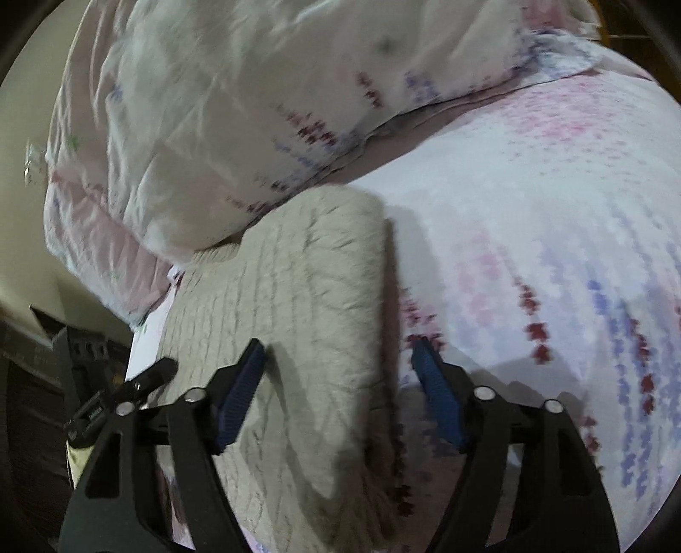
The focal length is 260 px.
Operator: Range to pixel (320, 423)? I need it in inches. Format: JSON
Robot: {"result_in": 3.6}
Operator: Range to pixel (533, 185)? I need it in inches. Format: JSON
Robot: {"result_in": 4.4}
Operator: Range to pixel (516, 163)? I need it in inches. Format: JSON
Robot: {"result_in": 4.8}
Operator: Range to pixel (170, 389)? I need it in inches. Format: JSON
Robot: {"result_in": 6.8}
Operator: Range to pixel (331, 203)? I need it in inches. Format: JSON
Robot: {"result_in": 5.6}
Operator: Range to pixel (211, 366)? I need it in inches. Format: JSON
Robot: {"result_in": 5.8}
